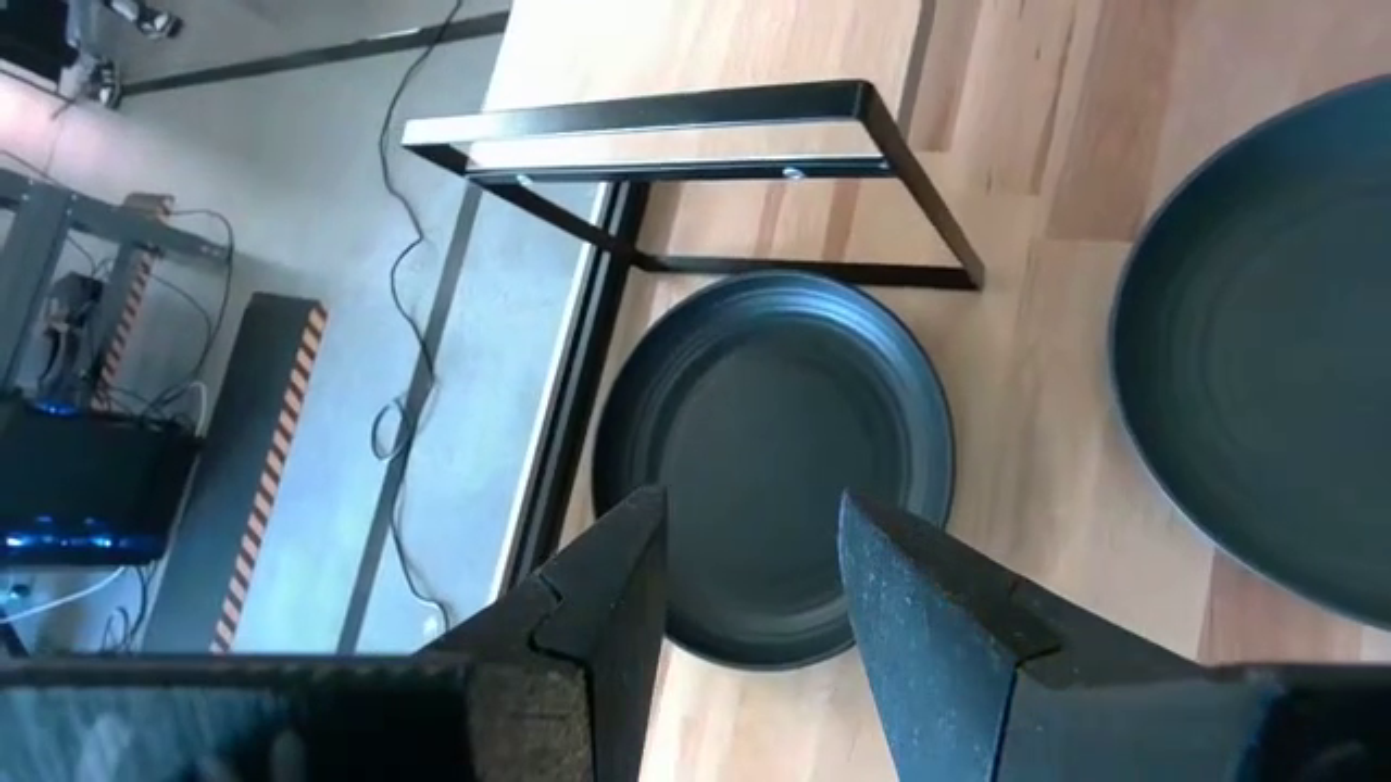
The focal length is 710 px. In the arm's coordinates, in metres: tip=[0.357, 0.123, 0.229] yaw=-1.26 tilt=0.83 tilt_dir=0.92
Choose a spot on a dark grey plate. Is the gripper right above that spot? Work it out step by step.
Dark grey plate: pixel (774, 461)
Where the gripper would land: (1017, 580)
Error right in the image ≈ -0.109 m
Error up in the image ≈ 0.062 m
Image right, in the arm's axes = (cos(yaw), sin(yaw)) = (cos(-1.26), sin(-1.26)) = (0.306, -0.952)
Image up, in the arm's axes = (-sin(yaw), cos(yaw)) = (0.952, 0.306)
Move = error right * image right + error up * image up = -0.109 * (0.306, -0.952) + 0.062 * (0.952, 0.306) = (0.026, 0.123) m
Target = tip + move = (0.357, 0.123) + (0.026, 0.123) = (0.383, 0.246) m
Distance to move = sqrt(0.026^2 + 0.123^2) = 0.126 m
Lined up (within 0.02 m)? 0.126 >= 0.02, so no
